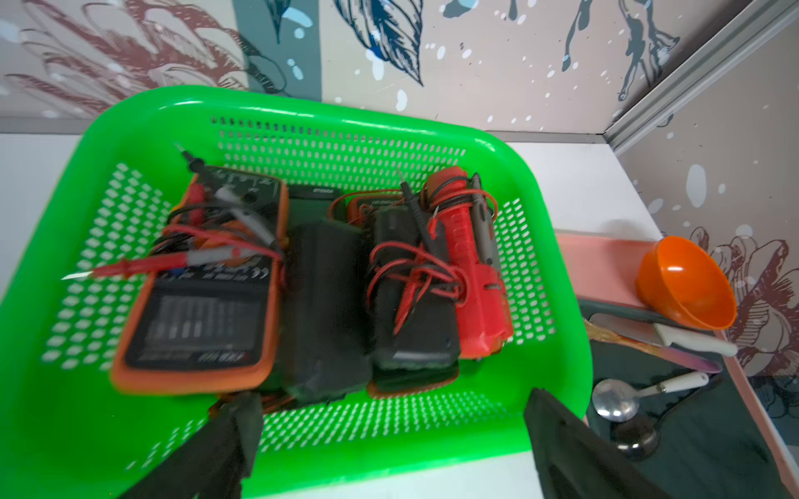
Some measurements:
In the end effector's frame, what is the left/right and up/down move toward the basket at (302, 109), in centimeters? The sideways and vertical offset from the gripper's axis to the basket at (302, 109) is 8.3 centimeters left and 7.5 centimeters up.
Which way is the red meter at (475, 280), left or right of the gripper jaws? For the red meter at (475, 280), it's right.
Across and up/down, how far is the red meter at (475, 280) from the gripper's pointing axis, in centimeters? The gripper should go 6.8 centimeters right and 4.5 centimeters down.
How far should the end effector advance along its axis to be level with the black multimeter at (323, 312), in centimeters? About 9.1 centimeters along the axis.
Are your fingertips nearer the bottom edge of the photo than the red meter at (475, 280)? Yes.
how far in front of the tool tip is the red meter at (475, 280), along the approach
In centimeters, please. It's 13.6 centimeters.
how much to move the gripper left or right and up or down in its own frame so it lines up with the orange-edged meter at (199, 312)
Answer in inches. Move 4.8 inches left and 1.0 inches down.
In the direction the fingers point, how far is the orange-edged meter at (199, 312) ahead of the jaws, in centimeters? It's 7.5 centimeters.
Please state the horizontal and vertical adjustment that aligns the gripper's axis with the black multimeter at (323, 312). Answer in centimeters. You'd move 4.9 centimeters left and 3.9 centimeters down.
